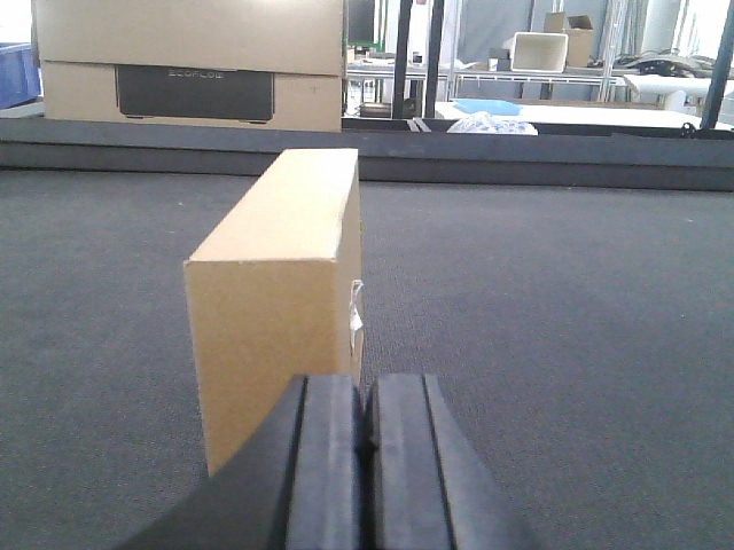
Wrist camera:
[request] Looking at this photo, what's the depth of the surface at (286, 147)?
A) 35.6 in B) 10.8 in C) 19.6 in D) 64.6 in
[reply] A) 35.6 in
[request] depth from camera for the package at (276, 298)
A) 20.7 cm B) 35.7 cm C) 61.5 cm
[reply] A) 20.7 cm
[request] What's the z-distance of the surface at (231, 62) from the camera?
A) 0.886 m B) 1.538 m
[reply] A) 0.886 m
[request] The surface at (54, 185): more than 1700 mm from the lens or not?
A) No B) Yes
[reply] A) No
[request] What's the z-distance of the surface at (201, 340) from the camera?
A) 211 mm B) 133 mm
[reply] A) 211 mm
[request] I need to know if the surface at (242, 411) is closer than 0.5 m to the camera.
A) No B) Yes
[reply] B) Yes
